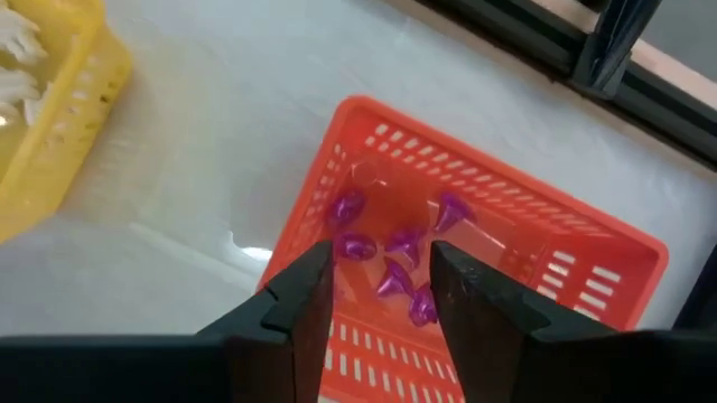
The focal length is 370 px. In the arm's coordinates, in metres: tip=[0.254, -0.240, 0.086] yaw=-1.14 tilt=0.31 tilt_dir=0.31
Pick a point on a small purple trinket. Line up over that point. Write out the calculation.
Small purple trinket: at (454, 211)
Spot straight below the gripper: (371, 227)
Offset right in the image ≈ 0.044 m
Offset up in the image ≈ 0.008 m
Image right, in the arm's axes = (cos(yaw), sin(yaw)) = (cos(-1.14), sin(-1.14)) = (0.418, -0.909)
Image up, in the arm's axes = (-sin(yaw), cos(yaw)) = (0.909, 0.418)
Move = offset right * image right + offset up * image up = 0.044 * (0.418, -0.909) + 0.008 * (0.909, 0.418) = (0.026, -0.037) m
Target = tip + move = (0.254, -0.240) + (0.026, -0.037) = (0.280, -0.277) m
Length of the move = sqrt(0.026^2 + (-0.037)^2) = 0.045 m
Lined up before the move (within 0.02 m)? 0.045 >= 0.02, so no
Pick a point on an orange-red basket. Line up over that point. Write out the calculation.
Orange-red basket: at (590, 262)
Spot straight below the gripper: (371, 227)
Offset right in the image ≈ 0.107 m
Offset up in the image ≈ -0.015 m
Image right, in the arm's axes = (cos(yaw), sin(yaw)) = (cos(-1.14), sin(-1.14)) = (0.418, -0.909)
Image up, in the arm's axes = (-sin(yaw), cos(yaw)) = (0.909, 0.418)
Move = offset right * image right + offset up * image up = 0.107 * (0.418, -0.909) + (-0.015) * (0.909, 0.418) = (0.031, -0.104) m
Target = tip + move = (0.254, -0.240) + (0.031, -0.104) = (0.285, -0.344) m
Length of the move = sqrt(0.031^2 + (-0.104)^2) = 0.109 m
Lined up before the move (within 0.02 m)? 0.109 >= 0.02, so no
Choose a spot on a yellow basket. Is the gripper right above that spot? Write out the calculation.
Yellow basket: at (85, 67)
Spot straight below the gripper: (371, 227)
Offset right in the image ≈ -0.109 m
Offset up in the image ≈ 0.065 m
Image right, in the arm's axes = (cos(yaw), sin(yaw)) = (cos(-1.14), sin(-1.14)) = (0.418, -0.909)
Image up, in the arm's axes = (-sin(yaw), cos(yaw)) = (0.909, 0.418)
Move = offset right * image right + offset up * image up = -0.109 * (0.418, -0.909) + 0.065 * (0.909, 0.418) = (0.014, 0.126) m
Target = tip + move = (0.254, -0.240) + (0.014, 0.126) = (0.268, -0.114) m
Length of the move = sqrt(0.014^2 + 0.126^2) = 0.127 m
Lined up (within 0.02 m)? 0.127 >= 0.02, so no
